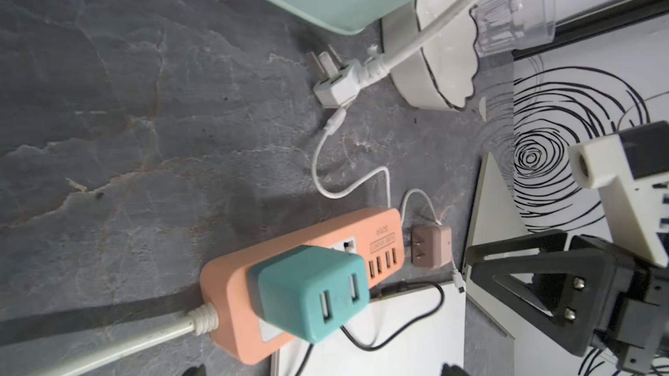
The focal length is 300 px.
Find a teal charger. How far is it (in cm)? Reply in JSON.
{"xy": [308, 286], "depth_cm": 11.9}
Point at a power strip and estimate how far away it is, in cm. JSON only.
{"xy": [364, 233], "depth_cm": 21.5}
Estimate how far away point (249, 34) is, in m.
0.184
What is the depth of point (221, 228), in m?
0.171
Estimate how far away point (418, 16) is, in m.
0.243
